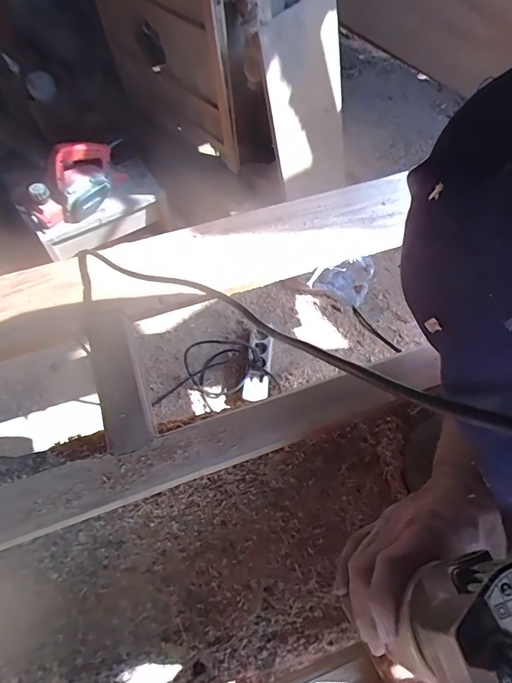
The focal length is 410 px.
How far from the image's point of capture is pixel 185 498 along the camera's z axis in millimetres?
454

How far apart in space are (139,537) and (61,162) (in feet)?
3.415

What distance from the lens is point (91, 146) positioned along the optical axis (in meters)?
1.135

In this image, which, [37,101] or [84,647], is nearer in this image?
[84,647]

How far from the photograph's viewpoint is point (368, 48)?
183.1 centimetres

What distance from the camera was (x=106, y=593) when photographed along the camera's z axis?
16.38 inches

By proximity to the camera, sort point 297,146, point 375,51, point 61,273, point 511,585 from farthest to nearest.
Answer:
point 375,51 > point 297,146 > point 61,273 > point 511,585

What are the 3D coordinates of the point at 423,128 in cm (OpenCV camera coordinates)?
(59.2, -75.2, 146.2)

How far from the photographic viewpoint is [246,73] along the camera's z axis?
0.909 meters

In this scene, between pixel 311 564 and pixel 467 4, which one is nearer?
pixel 311 564

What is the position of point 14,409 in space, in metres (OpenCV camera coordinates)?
(-0.645, 0.181, 1.105)

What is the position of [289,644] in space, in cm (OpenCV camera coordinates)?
(3.2, 28.4, 38.8)

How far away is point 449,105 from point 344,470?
1.616 metres

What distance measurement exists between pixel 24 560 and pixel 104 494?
0.132 m

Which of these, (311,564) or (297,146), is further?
(297,146)

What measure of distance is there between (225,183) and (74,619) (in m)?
1.100

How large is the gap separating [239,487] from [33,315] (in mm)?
308

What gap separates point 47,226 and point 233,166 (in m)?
0.555

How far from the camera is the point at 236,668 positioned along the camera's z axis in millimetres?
379

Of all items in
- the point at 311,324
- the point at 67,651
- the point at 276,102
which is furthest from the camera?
the point at 311,324

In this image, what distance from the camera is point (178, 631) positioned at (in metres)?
0.397

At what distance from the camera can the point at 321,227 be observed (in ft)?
1.868

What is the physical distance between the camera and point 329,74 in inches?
40.76
